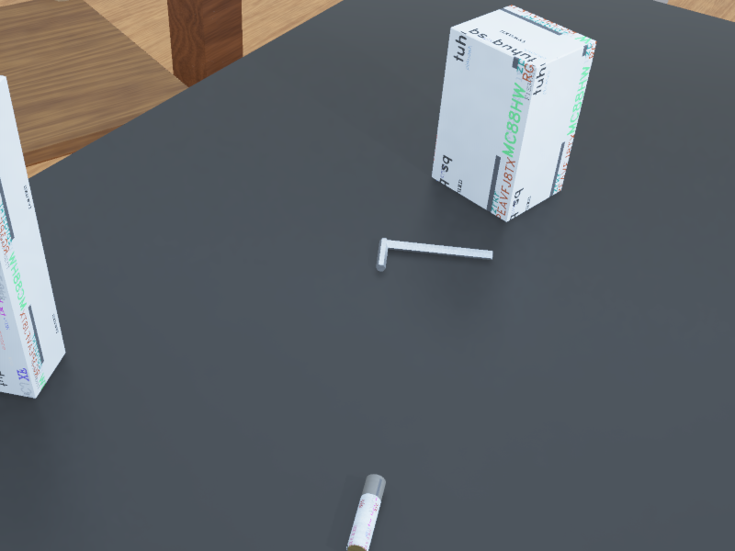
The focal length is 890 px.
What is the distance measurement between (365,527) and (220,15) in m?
1.398

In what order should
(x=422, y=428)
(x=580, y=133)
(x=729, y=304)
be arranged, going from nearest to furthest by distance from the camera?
(x=422, y=428) < (x=729, y=304) < (x=580, y=133)

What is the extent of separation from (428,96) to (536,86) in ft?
0.729

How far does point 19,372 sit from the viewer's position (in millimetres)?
490

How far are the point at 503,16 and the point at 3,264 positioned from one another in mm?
387

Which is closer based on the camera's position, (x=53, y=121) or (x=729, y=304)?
(x=729, y=304)

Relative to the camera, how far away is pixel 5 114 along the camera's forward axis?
1.379ft

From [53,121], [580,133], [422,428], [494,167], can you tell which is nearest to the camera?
[422,428]

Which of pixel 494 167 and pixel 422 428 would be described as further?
pixel 494 167

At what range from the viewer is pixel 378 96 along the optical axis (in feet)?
2.621

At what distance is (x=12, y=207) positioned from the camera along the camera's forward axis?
1.447ft

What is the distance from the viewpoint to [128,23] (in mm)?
2428

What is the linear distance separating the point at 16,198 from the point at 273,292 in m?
0.187

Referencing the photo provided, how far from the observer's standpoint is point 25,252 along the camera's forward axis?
18.17 inches

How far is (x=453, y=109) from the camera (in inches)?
25.73

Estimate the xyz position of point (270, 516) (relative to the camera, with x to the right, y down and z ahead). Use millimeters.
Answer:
(-49, 122, 452)

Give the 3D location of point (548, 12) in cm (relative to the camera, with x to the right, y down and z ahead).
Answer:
(19.6, -28.6, 96.9)

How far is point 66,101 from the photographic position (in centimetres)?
117.6

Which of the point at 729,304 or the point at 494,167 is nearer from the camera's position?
the point at 729,304

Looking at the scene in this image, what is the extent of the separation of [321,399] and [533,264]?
19.8cm

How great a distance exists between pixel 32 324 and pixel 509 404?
0.891 ft

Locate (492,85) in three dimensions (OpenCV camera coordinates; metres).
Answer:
(0.087, -0.131, 0.616)

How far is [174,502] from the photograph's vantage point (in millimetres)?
454
